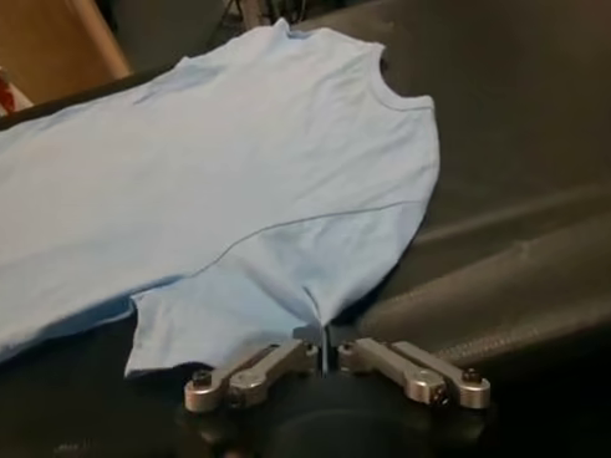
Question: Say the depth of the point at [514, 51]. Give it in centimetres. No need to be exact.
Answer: About 41 centimetres.

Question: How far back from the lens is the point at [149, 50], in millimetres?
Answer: About 3536 millimetres.

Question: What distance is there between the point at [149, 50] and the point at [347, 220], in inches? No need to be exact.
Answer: About 151 inches.

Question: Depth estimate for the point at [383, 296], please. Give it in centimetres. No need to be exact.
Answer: About 24 centimetres.

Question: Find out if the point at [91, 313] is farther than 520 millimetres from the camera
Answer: No.

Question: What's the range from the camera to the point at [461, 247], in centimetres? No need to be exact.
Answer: About 26 centimetres.

